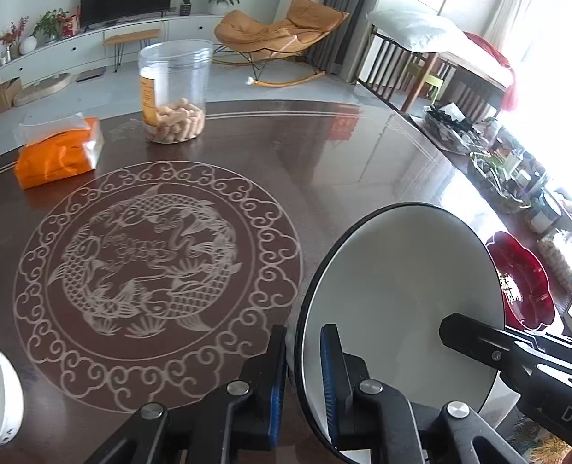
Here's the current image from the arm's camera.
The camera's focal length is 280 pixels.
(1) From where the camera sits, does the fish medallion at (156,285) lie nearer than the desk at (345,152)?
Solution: Yes
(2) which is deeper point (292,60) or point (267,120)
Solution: Point (292,60)
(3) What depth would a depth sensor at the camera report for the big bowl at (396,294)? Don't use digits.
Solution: Thirteen centimetres
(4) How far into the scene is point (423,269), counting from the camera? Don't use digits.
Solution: Thirteen centimetres
